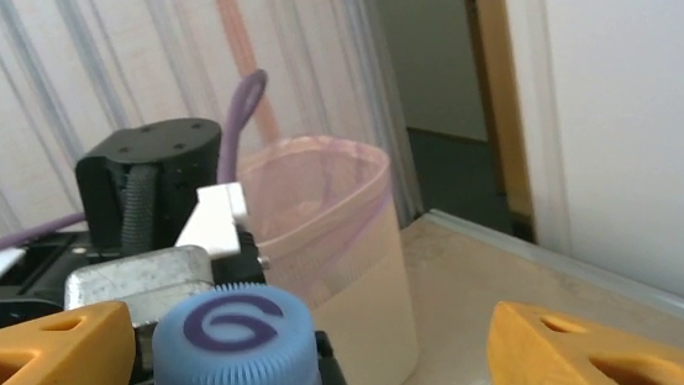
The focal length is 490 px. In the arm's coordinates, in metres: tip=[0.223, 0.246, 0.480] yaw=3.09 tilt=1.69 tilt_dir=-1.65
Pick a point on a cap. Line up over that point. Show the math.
Cap: pixel (233, 332)
Spot straight below the gripper: (310, 325)
Offset right in the image: about -0.015 m
Offset up in the image: about -0.002 m
Image right, in the arm's axes = (cos(yaw), sin(yaw)) = (cos(3.09), sin(3.09)) = (-0.999, 0.052)
Image up, in the arm's axes = (-sin(yaw), cos(yaw)) = (-0.052, -0.999)
Move = offset right * image right + offset up * image up = -0.015 * (-0.999, 0.052) + (-0.002) * (-0.052, -0.999) = (0.015, 0.001) m
Goal = tip + move = (0.223, 0.246) + (0.015, 0.001) = (0.238, 0.247) m
Distance to move = sqrt(0.015^2 + 0.001^2) = 0.015 m
Lined up before moving (within 0.02 m)? 0.015 < 0.02, so yes
